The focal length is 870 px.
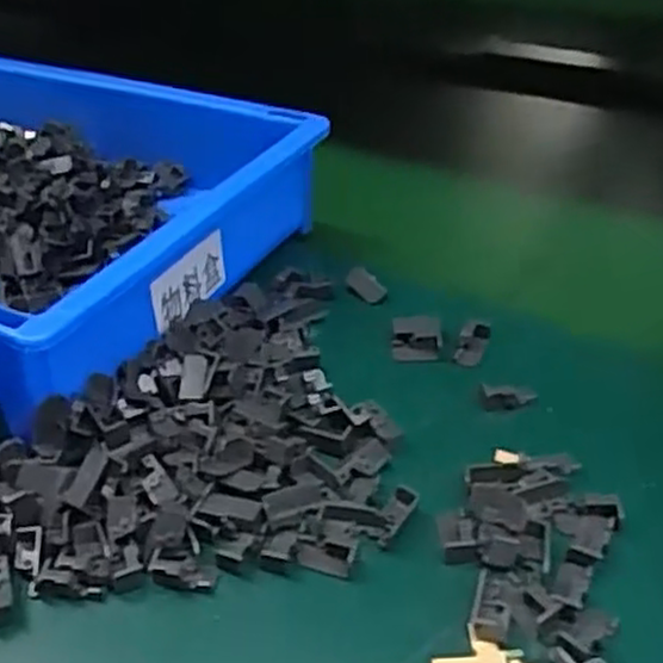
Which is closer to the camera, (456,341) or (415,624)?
(415,624)

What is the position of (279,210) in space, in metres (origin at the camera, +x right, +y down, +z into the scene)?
(-0.026, -0.061, 0.435)

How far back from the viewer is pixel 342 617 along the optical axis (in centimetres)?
29.5

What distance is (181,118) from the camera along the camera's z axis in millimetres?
482

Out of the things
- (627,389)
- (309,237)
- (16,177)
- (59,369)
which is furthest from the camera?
(309,237)

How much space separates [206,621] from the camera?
29.6 cm

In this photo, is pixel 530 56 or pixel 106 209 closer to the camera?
pixel 106 209

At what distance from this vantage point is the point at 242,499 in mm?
323

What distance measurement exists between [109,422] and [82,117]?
0.26 meters

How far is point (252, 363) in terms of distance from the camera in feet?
1.25

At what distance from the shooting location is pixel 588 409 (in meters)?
0.36

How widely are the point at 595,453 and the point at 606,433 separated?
11 mm

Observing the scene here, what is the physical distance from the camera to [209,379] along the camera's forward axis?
14.18 inches

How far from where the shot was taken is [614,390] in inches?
14.35

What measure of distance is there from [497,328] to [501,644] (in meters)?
0.16

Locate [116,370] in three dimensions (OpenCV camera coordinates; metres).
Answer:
(-0.088, 0.016, 0.356)

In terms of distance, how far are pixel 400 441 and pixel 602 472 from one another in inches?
3.03

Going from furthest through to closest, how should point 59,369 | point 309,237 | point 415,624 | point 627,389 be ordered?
point 309,237, point 627,389, point 59,369, point 415,624

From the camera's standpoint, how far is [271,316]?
40.5cm

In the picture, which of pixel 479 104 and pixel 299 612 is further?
pixel 479 104

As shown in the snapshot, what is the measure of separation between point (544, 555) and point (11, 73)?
40.6 cm

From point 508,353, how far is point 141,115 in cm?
25.4

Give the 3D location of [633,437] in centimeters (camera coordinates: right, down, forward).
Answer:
(11.7, 4.1, 34.9)
